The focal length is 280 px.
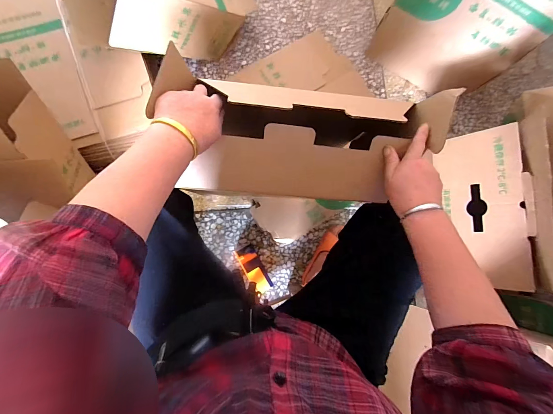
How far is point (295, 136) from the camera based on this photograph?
41.4 centimetres

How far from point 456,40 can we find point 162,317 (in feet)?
3.47

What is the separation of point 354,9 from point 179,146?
1105 millimetres

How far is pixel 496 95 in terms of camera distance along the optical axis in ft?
3.65

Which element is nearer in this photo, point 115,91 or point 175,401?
point 175,401

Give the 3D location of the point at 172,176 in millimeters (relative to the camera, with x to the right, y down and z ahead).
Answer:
(-120, -35, 323)

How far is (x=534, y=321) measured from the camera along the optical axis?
0.73 metres

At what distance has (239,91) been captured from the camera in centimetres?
42.3

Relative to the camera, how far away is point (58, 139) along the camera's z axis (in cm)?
67.4

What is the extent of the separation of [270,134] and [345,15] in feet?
3.11

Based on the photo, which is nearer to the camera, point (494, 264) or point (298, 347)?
point (298, 347)

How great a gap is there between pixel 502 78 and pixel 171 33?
143.2 centimetres

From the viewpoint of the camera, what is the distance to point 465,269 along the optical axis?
0.34 meters

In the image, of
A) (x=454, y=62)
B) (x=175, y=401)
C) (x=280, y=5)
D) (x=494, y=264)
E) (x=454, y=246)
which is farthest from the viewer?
(x=280, y=5)

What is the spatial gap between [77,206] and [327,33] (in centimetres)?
109.3

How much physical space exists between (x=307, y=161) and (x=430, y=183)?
6.91 inches

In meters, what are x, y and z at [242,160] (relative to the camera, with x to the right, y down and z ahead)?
(-0.051, -0.071, 0.429)

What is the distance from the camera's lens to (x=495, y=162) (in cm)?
67.3

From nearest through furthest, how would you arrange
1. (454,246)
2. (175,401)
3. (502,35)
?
(175,401)
(454,246)
(502,35)

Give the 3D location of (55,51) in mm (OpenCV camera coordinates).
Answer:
(-649, -458, 823)

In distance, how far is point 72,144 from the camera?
2.389 ft

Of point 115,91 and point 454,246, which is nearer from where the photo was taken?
point 454,246

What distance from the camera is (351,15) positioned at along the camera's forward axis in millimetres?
1071
